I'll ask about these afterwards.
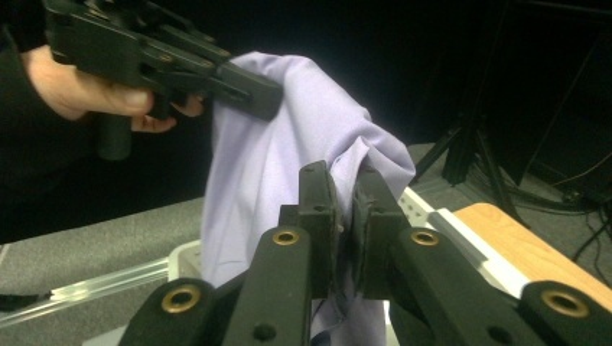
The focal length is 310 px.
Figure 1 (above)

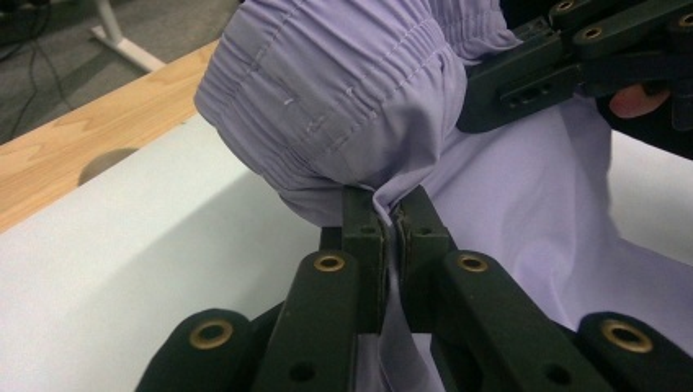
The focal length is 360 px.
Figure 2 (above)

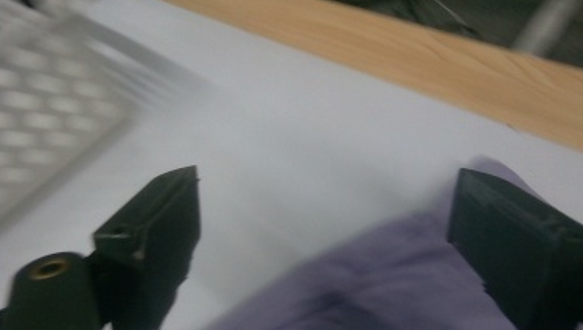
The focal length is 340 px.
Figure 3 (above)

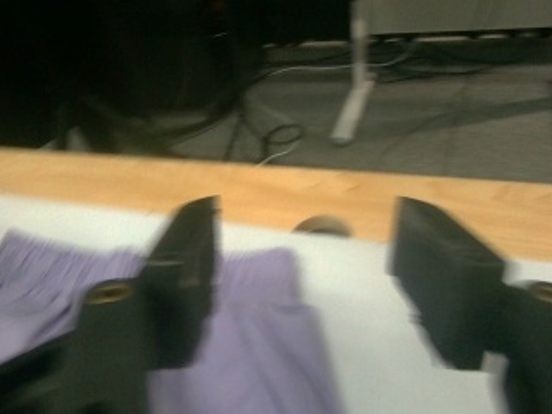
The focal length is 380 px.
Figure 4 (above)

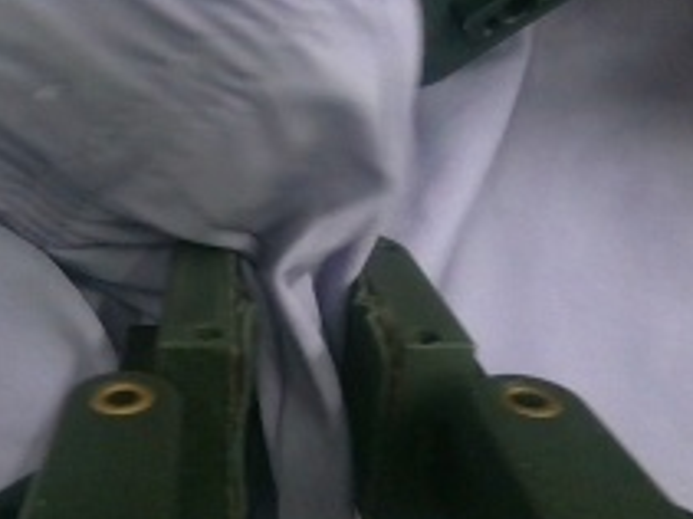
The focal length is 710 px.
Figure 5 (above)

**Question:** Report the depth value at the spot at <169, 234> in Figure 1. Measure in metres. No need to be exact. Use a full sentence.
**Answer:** As far as I can tell, the spot at <169, 234> in Figure 1 is 1.34m from the camera.

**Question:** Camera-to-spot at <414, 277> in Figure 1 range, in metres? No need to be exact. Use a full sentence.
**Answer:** The spot at <414, 277> in Figure 1 is at a depth of 0.06m.

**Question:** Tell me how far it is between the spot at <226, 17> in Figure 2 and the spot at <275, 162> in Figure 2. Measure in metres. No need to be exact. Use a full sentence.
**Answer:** The Euclidean distance from the spot at <226, 17> in Figure 2 to the spot at <275, 162> in Figure 2 measures 1.79m.

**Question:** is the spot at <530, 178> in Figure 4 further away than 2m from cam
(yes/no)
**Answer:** no

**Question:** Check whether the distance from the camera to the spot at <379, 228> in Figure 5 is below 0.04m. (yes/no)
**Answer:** no

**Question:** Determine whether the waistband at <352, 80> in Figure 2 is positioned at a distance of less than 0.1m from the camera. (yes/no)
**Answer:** yes

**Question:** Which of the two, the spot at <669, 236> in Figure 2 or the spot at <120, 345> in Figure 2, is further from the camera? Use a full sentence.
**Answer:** Depth comparison of the spot at <669, 236> in Figure 2 and the spot at <120, 345> in Figure 2: the farther is the spot at <669, 236> in Figure 2.

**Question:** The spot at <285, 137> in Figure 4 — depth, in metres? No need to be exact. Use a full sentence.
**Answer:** In camera coordinates, the spot at <285, 137> in Figure 4 has a depth of 1.47m.

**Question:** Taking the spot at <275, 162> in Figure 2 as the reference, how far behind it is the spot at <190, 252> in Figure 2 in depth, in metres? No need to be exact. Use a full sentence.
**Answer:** Relative to the camera, the spot at <190, 252> in Figure 2 is deeper than the spot at <275, 162> in Figure 2 by 0.09m.

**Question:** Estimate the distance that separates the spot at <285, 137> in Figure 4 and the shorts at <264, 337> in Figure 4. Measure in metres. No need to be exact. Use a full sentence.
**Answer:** The Euclidean distance from the spot at <285, 137> in Figure 4 to the shorts at <264, 337> in Figure 4 measures 1.29m.

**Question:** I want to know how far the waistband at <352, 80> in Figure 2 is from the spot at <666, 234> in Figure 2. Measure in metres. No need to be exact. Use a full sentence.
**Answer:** The Euclidean distance from the waistband at <352, 80> in Figure 2 to the spot at <666, 234> in Figure 2 measures 0.24m.

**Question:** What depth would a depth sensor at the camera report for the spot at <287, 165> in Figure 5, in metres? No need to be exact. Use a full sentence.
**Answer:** The spot at <287, 165> in Figure 5 is at a depth of 0.09m.

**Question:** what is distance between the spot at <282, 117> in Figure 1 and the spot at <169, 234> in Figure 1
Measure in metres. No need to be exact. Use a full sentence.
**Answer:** Measured point to point, the spot at <282, 117> in Figure 1 and the spot at <169, 234> in Figure 1 are 1.32m apart.

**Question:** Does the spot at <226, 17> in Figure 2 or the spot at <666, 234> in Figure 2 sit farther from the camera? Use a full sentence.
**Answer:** Ranking the spot at <226, 17> in Figure 2 and the spot at <666, 234> in Figure 2 by depth, the farther comes out as the spot at <226, 17> in Figure 2.

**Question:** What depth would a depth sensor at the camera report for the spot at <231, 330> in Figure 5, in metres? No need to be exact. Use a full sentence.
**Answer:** The spot at <231, 330> in Figure 5 is at a depth of 0.08m.

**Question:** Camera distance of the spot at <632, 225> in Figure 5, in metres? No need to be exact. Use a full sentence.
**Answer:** The distance from the camera to the spot at <632, 225> in Figure 5 comes out to 0.18m.

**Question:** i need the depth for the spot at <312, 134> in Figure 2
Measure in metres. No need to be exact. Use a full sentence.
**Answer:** The spot at <312, 134> in Figure 2 appears at a camera distance of 0.09m.

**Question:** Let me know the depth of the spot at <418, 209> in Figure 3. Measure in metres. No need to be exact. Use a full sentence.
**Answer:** Along the camera's viewing axis, the spot at <418, 209> in Figure 3 is 0.17m out.

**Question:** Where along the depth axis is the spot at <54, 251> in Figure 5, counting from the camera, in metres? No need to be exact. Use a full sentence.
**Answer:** The camera is separated from the spot at <54, 251> in Figure 5 by 0.09m.

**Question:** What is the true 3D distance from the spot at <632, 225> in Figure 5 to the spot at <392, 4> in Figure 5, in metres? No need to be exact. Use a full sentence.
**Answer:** The direct distance between the spot at <632, 225> in Figure 5 and the spot at <392, 4> in Figure 5 works out to 0.11m.

